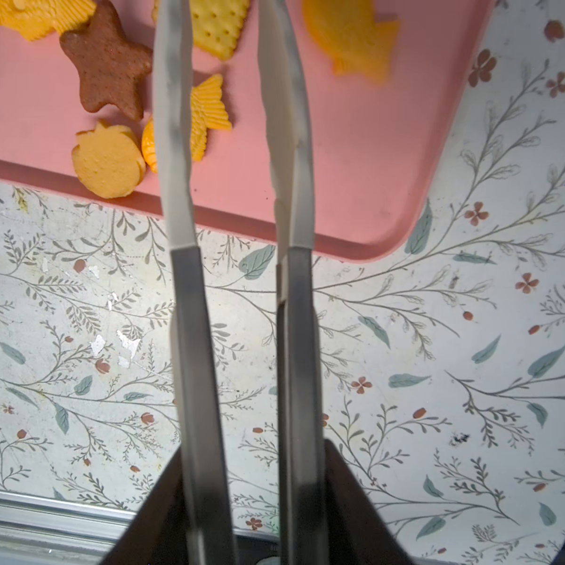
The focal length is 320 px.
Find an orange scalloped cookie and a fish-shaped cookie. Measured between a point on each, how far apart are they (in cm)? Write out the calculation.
Orange scalloped cookie: at (110, 165), depth ~ 19.0 cm
Fish-shaped cookie: at (355, 40), depth ~ 17.1 cm
Gap across the image ~ 15.2 cm
Depth gap = 19.0 - 17.1 = 1.9 cm
Total distance = sqrt(gap across the image**2 + depth gap**2) = sqrt(15.2**2 + 1.9**2) = 15.3 cm
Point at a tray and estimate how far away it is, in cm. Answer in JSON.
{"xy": [3, 112], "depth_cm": 19.8}
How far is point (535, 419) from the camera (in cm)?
25.3
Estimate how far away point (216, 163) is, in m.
0.201
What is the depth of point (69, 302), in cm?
23.9
